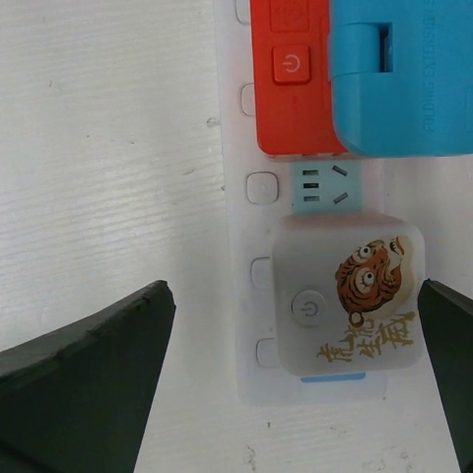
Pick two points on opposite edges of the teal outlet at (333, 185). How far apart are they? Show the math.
Physical span ≈ 3.3 cm
Endpoints: (292, 187), (360, 185)
Span in the image = √((360 - 292)² + (187 - 185)²) = 68 px
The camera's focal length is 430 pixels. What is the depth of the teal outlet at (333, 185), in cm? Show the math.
Depth = focal length × physical span / span in the image = 430 × 3.3 / 68 = 20.9 cm
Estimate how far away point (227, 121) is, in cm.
20.1
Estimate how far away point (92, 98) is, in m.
0.22
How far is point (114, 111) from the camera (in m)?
0.23
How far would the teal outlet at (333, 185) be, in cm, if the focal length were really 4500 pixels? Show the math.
Depth = focal length × physical span / span in the image = 4500 × 3.3 / 68 = 218.4 cm
